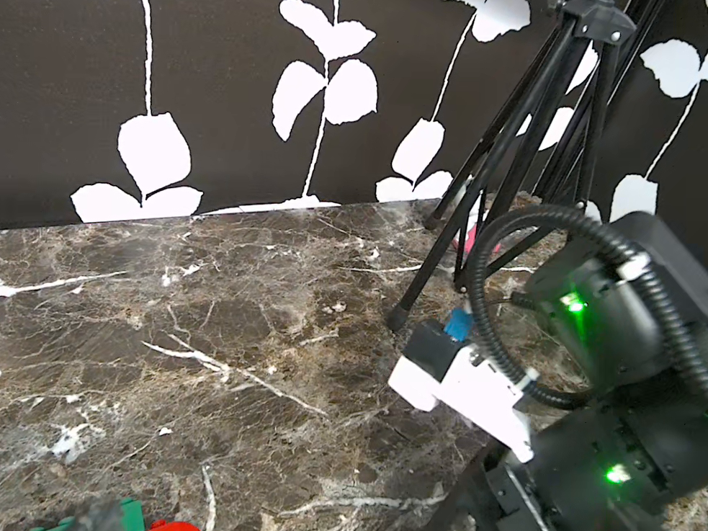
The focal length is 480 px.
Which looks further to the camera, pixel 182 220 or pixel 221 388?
pixel 182 220

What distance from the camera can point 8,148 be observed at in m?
0.47

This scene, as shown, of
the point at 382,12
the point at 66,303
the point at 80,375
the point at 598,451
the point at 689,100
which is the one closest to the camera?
the point at 598,451

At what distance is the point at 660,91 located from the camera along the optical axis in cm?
70.4

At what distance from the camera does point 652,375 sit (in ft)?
0.77

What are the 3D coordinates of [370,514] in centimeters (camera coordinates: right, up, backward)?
(1.2, -17.2, -36.7)

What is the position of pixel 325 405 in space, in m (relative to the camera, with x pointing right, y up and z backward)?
(-0.025, -0.113, -0.426)

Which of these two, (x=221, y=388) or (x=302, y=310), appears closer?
(x=221, y=388)

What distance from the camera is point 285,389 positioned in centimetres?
42.7

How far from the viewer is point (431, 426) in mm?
437

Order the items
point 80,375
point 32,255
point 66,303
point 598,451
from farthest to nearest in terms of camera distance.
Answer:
point 32,255
point 66,303
point 80,375
point 598,451

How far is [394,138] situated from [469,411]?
465 mm

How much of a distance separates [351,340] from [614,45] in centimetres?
34.2

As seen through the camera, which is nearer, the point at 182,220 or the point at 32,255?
the point at 32,255

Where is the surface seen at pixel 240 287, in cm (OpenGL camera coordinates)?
(-11.8, -2.1, -50.6)

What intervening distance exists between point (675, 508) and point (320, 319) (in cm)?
35.9

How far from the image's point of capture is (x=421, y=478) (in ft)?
1.31

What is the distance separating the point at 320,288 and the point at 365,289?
54 millimetres

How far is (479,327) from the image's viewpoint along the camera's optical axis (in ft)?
0.90

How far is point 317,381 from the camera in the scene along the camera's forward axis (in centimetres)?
44.3

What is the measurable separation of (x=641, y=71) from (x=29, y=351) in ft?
2.77

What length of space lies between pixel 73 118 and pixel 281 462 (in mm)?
372

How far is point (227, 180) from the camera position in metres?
0.60
